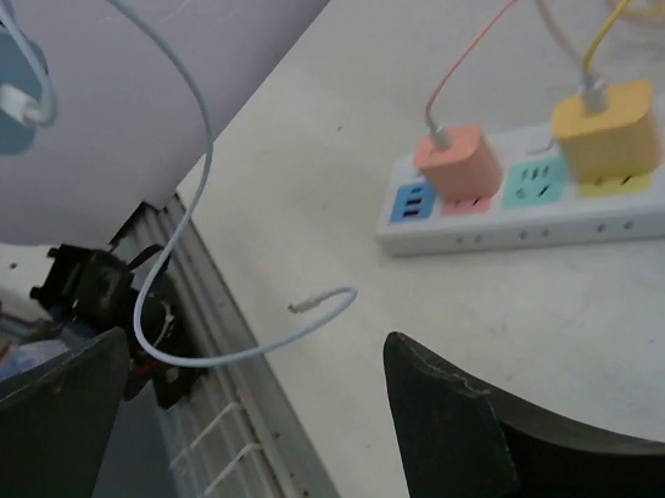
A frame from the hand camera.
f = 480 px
Swiping the strip at pixel (519, 216) toward the gripper: left or right, from the camera's view? left
Gripper's leading side when heading for the yellow plug at pixel (604, 128), camera view: right or left? right
If this photo were rotated 180 degrees, which side would the pink plug at pixel (453, 160) be on, right or left? left
Which direction, left or right, would you tug the yellow plug at pixel (604, 128) to get it nearer the middle of the image? left
If only the left half of the picture were kept, would the strip at pixel (519, 216) be cropped out? yes
Taking x to grow rightward, would the offset dx = x_centre - x_object for the pink plug at pixel (453, 160) be negative or positive? negative
